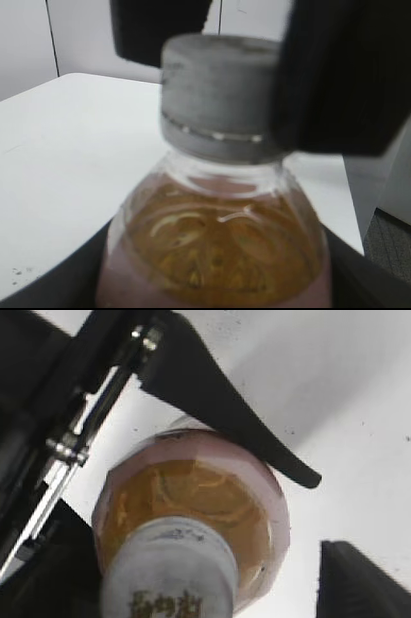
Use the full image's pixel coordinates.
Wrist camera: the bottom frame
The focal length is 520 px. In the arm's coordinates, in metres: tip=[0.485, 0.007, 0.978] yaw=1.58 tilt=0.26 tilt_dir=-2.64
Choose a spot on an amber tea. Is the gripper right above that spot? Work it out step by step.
Amber tea: pixel (199, 495)
Where the gripper would land: (196, 583)
Offset right in the picture ≈ -0.002 m
Offset up in the picture ≈ 0.015 m
Picture right, in the arm's axes = (cos(yaw), sin(yaw)) = (cos(1.58), sin(1.58)) = (-0.009, 1.000)
Picture up, in the arm's axes = (-sin(yaw), cos(yaw)) = (-1.000, -0.009)
Move = offset right × picture right + offset up × picture up = -0.002 × (-0.009, 1.000) + 0.015 × (-1.000, -0.009) = (-0.015, -0.002) m
New position = tip + move = (0.485, 0.007) + (-0.015, -0.002) = (0.470, 0.005) m
Length of the move = √((-0.015)² + (-0.002)²) = 0.015 m
Lined up (within 0.02 m)? 0.015 < 0.02, so yes
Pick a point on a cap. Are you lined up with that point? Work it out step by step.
Cap: pixel (169, 606)
Where the gripper would land: (196, 583)
Offset right in the picture ≈ -0.004 m
Offset up in the picture ≈ 0.000 m
Picture right, in the arm's axes = (cos(yaw), sin(yaw)) = (cos(1.58), sin(1.58)) = (-0.009, 1.000)
Picture up, in the arm's axes = (-sin(yaw), cos(yaw)) = (-1.000, -0.009)
Move = offset right × picture right + offset up × picture up = -0.004 × (-0.009, 1.000) + 0.000 × (-1.000, -0.009) = (0.000, -0.004) m
New position = tip + move = (0.485, 0.007) + (0.000, -0.004) = (0.485, 0.003) m
Length of the move = √(0.000² + (-0.004)²) = 0.004 m
Lined up (within 0.02 m)? 0.004 < 0.02, so yes
